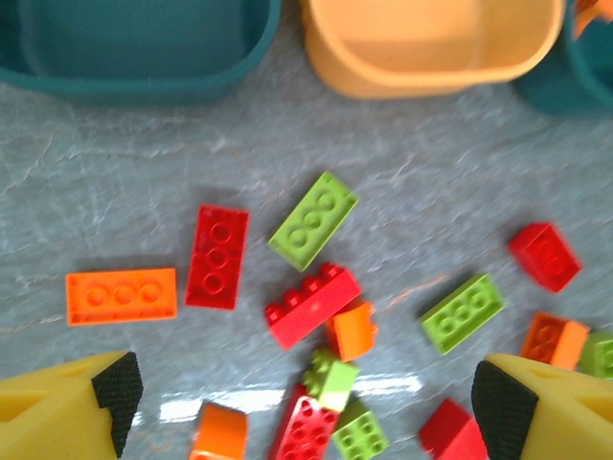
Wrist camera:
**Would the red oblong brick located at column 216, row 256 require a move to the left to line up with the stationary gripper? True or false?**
False.

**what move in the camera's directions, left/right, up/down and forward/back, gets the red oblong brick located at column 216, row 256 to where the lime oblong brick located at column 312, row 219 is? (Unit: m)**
0.061 m to the right; 0.024 m up; 0.025 m forward.

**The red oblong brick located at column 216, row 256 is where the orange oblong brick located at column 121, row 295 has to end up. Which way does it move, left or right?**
Right.

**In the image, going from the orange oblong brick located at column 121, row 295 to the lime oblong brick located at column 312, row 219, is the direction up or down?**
Up.

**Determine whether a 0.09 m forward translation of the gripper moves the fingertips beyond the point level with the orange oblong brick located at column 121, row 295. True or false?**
False.

